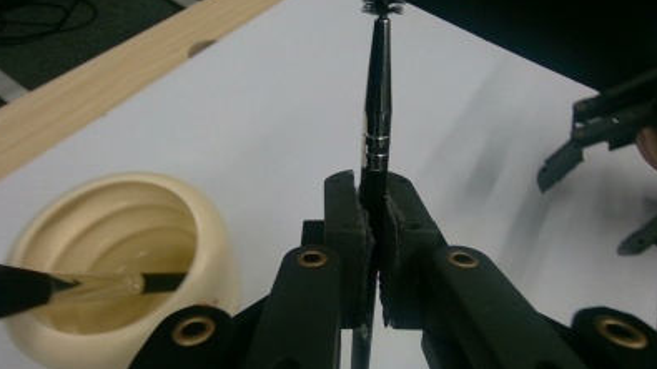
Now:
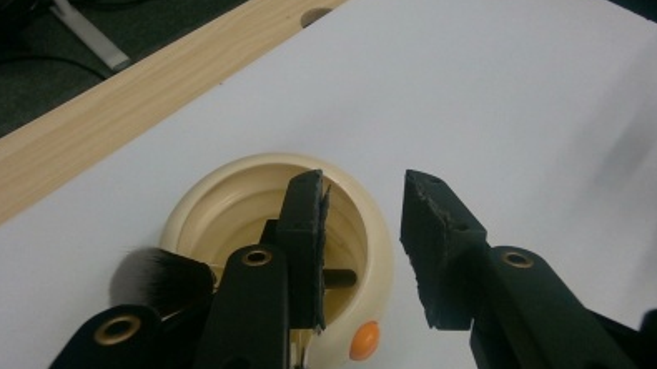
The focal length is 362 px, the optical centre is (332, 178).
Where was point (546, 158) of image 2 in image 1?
[406, 159]
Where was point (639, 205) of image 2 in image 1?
[480, 191]
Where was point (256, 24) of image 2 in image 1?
[146, 56]
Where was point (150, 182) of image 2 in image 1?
[29, 213]
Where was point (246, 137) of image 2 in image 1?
[131, 162]
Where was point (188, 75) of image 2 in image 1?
[75, 108]
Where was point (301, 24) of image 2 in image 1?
[188, 55]
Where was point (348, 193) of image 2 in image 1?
[190, 199]
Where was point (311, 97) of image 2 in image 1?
[196, 121]
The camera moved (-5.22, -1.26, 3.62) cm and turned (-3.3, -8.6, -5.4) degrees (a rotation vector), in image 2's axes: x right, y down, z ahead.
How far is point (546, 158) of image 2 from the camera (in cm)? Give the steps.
Same point in image 1: (406, 159)
Lens distortion: small
Corrected for the turn = (406, 159) rotated by (3.3, 8.6, 5.4) degrees = (468, 147)
Parallax in x = 468 − 546 = -78 px
Pixels from centre = 468 − 332 = 136 px
Depth = (focal length × move right − pixels from centre × move ahead) / parallax = (362 × (-5.22) − 136 × 3.62) / (-78) = (-1889.64 − 492.32) / (-78) = -2381.96 / (-78) = 30.5 cm
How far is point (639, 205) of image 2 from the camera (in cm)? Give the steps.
Same point in image 1: (480, 191)
Lens distortion: small
Corrected for the turn = (480, 191) rotated by (3.3, 8.6, 5.4) degrees = (547, 188)
Parallax in x = 547 − 639 = -92 px
Pixels from centre = 547 − 332 = 215 px
Depth = (focal length × move right − pixels from centre × move ahead) / parallax = (362 × (-5.22) − 215 × 3.62) / (-92) = (-1889.64 − 778.3) / (-92) = -2667.94 / (-92) = 29.0 cm
